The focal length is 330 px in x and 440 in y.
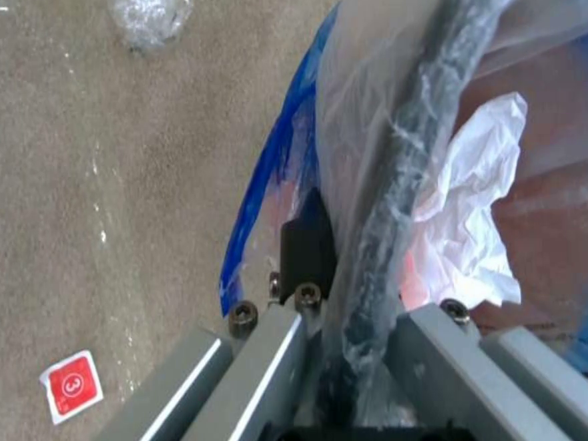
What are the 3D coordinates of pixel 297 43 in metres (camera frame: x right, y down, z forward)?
(0.004, -0.180, 0.439)

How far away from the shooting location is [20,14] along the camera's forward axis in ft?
1.090

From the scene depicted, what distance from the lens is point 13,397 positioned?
347mm

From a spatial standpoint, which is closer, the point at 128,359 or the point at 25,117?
the point at 25,117

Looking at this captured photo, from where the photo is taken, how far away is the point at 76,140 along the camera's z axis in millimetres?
355

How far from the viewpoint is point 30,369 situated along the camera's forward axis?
0.351 m

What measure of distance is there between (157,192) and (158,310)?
4.24 inches

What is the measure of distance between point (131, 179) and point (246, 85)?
164 mm

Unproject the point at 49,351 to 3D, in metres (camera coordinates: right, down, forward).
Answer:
(-0.270, 0.108, 0.357)

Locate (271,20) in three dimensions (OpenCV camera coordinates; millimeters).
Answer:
(-29, -198, 424)

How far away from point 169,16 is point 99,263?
22.1 cm

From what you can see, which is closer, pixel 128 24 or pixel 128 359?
pixel 128 24

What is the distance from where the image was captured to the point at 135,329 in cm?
38.7

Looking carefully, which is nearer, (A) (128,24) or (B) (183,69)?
(A) (128,24)

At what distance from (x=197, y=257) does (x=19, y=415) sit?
0.731 feet

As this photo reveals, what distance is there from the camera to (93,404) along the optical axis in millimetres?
373

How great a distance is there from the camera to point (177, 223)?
39.8 cm

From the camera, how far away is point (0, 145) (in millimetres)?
332

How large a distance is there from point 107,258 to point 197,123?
0.158 meters

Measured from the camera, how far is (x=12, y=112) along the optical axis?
33.4cm

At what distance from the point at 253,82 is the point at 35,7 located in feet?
0.782
